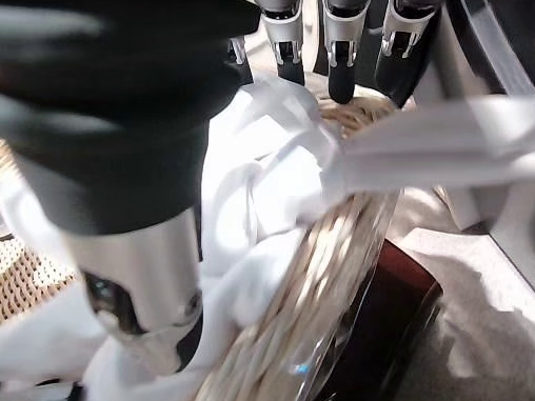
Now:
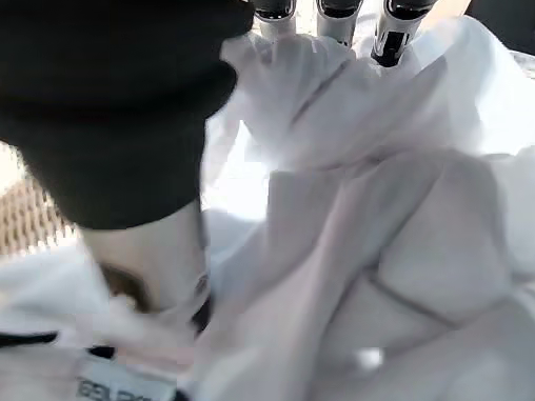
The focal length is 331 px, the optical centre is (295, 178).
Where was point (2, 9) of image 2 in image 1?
on the gripper
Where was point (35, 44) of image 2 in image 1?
on the gripper
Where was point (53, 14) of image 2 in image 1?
on the gripper
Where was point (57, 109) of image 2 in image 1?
on the gripper
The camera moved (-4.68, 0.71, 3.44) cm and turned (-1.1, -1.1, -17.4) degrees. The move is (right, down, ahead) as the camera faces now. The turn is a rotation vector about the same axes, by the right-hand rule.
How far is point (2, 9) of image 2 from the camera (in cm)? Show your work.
Match in image 1: it moves with the camera, so can't triangulate
Depth ≈ 4.2 cm
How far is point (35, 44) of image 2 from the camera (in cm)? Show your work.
Match in image 1: it moves with the camera, so can't triangulate
Depth ≈ 4.5 cm
